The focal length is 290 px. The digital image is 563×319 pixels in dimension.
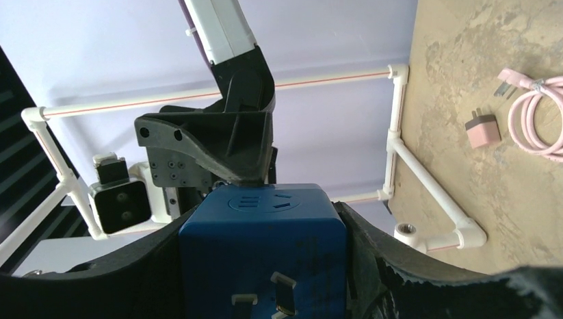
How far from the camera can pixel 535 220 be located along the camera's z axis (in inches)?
15.25

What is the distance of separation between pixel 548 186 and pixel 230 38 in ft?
1.415

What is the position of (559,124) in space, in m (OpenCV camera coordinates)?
(0.336, -0.042, 0.342)

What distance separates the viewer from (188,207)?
0.257 m

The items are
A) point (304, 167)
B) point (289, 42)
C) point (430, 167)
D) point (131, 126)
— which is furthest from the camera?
point (304, 167)

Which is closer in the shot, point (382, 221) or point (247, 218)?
point (247, 218)

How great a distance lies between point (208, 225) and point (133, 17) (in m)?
0.710

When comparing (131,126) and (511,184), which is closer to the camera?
(511,184)

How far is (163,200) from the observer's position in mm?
261

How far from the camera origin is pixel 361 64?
748mm

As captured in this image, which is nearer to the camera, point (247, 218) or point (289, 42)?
point (247, 218)

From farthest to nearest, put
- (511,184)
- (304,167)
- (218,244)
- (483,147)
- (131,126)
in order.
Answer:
(304,167)
(131,126)
(483,147)
(511,184)
(218,244)

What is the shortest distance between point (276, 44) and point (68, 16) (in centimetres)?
45.2

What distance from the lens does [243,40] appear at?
308mm

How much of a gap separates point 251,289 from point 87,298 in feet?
0.175

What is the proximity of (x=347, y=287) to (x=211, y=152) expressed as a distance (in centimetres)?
12.2

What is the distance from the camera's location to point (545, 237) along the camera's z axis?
1.233 ft

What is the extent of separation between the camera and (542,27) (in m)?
0.349

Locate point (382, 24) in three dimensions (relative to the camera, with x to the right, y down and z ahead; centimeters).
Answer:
(24.4, -32.3, 69.9)

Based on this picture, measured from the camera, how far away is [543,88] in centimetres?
34.0

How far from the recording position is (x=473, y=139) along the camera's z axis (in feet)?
1.519

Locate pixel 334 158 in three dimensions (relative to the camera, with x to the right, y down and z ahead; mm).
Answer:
(163, -3, 905)

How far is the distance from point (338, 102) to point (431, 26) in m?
0.282
